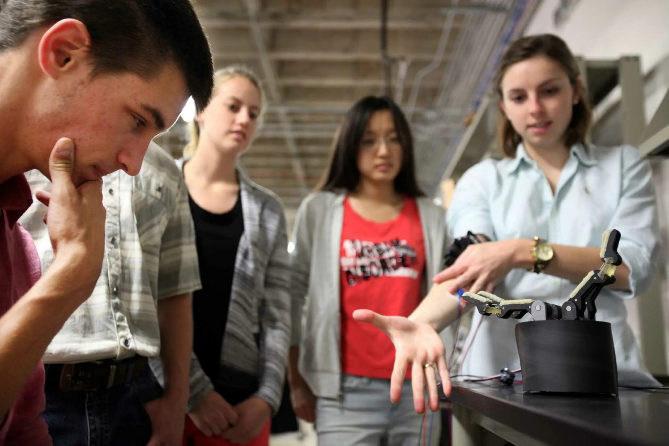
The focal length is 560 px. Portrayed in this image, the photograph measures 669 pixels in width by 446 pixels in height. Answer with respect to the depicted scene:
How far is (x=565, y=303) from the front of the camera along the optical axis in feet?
2.62

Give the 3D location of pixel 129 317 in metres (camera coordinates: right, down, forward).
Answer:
(-0.40, 0.18, 1.09)

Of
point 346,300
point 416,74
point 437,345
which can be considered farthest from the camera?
point 416,74

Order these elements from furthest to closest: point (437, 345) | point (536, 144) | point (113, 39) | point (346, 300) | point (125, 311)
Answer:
point (346, 300), point (536, 144), point (125, 311), point (437, 345), point (113, 39)

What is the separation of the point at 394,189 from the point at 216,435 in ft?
3.16

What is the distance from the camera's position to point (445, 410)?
7.13 feet

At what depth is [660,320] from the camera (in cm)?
178

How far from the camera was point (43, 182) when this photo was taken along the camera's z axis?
3.58ft

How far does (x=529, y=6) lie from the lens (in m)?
3.32

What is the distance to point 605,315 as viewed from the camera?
1.18 metres

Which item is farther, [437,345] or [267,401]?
[267,401]

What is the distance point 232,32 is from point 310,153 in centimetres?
253

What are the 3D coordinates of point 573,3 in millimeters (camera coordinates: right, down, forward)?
(1147, -1052, 2707)

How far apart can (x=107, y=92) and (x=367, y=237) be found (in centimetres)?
107

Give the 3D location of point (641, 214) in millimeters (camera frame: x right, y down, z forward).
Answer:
(670, -18, 1229)

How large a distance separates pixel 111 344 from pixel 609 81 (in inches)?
76.9

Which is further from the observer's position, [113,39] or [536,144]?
[536,144]

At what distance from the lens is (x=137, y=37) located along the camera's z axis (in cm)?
78

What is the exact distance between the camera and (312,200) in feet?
5.96

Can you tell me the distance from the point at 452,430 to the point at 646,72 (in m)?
1.50

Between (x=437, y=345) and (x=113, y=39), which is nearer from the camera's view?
(x=113, y=39)

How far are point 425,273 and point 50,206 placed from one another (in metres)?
1.19

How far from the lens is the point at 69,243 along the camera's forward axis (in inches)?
27.8
